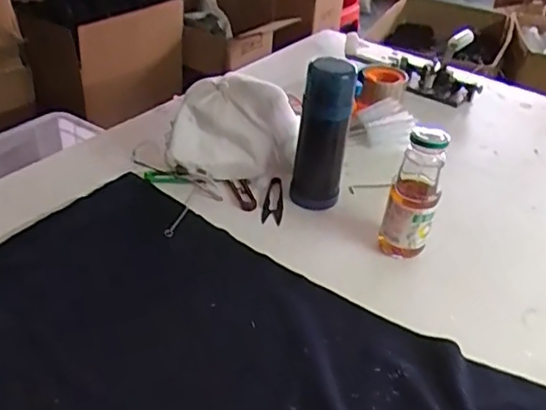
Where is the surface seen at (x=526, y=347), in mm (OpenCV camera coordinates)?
(273, 154, 627)

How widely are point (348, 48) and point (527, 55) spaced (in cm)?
82.0

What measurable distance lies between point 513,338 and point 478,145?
414 millimetres

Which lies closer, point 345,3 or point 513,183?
point 513,183

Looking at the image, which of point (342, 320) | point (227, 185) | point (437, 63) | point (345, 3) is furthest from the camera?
point (345, 3)

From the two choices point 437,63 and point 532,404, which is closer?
point 532,404

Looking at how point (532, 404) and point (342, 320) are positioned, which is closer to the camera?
point (532, 404)

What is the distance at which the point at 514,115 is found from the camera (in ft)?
3.444

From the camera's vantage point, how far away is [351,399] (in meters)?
0.560

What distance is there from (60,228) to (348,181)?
41.0 centimetres

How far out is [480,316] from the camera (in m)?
0.652

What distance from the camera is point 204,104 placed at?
0.764 m

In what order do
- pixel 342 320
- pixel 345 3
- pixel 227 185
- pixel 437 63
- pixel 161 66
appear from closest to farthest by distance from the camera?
pixel 342 320 → pixel 227 185 → pixel 437 63 → pixel 161 66 → pixel 345 3

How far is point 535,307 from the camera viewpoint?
67.0 centimetres

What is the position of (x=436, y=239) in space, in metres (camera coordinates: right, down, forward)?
(0.210, 0.044, 0.748)

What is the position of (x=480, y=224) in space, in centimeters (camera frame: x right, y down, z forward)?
(28.0, 2.7, 78.8)

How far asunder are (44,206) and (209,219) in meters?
0.208

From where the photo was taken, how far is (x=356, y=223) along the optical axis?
76.8 centimetres

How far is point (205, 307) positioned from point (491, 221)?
1.372 ft

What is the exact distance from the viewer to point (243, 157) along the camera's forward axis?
0.795 meters

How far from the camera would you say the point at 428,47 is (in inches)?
73.66

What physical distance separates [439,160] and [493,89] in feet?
1.764

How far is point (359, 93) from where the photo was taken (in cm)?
98.7
